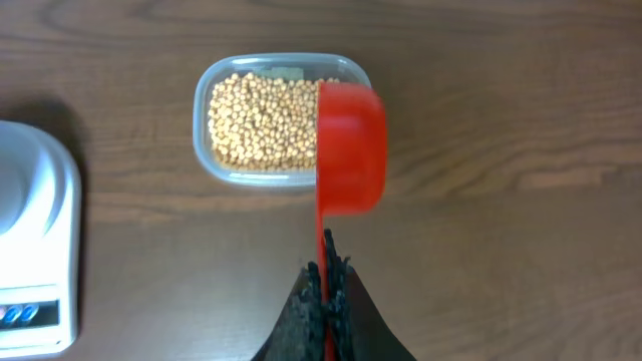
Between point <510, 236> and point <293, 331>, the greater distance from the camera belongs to point <510, 236>.
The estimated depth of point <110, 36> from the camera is 37.1 cm.
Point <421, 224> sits 34.7 cm from the camera.
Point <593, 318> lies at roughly 33.7 cm from the camera.
